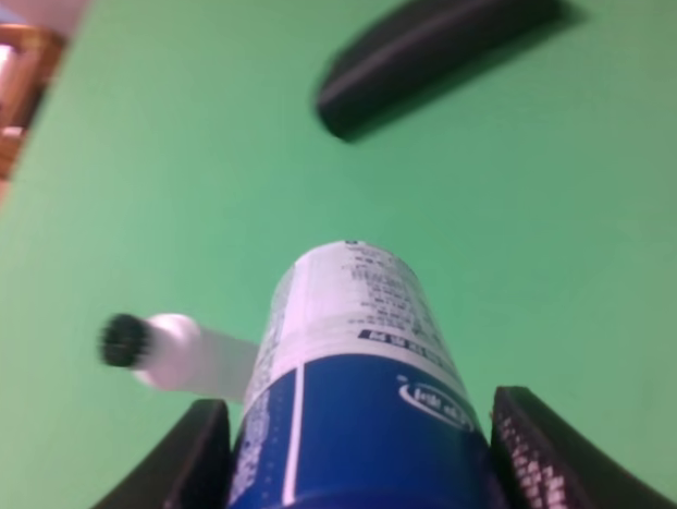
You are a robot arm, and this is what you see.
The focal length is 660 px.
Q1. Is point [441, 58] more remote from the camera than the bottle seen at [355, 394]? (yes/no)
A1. Yes.

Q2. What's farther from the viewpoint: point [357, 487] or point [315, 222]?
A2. Point [315, 222].

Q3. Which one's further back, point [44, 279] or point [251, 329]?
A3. Point [44, 279].

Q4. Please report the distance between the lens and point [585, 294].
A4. Approx. 0.368 m.

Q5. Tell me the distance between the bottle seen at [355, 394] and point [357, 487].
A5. Approx. 0.018 m.

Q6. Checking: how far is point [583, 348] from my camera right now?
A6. Approx. 0.358 m.

